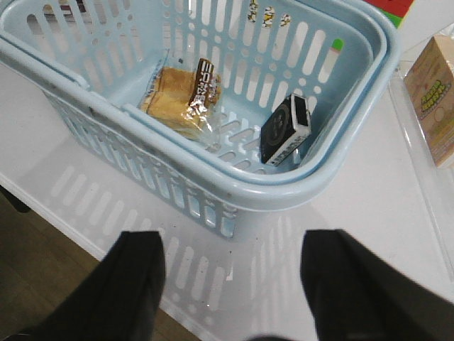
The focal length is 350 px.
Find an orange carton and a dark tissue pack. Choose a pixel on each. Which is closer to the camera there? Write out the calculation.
Orange carton: pixel (429, 79), depth ≈ 46.8 cm
Dark tissue pack: pixel (286, 129), depth ≈ 37.7 cm
Compare the depths: 37.7 < 46.8
Answer: dark tissue pack
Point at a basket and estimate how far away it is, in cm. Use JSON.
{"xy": [328, 51], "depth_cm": 35.0}
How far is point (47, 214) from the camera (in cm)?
38.3
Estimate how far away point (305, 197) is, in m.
0.216
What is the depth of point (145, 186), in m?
0.391
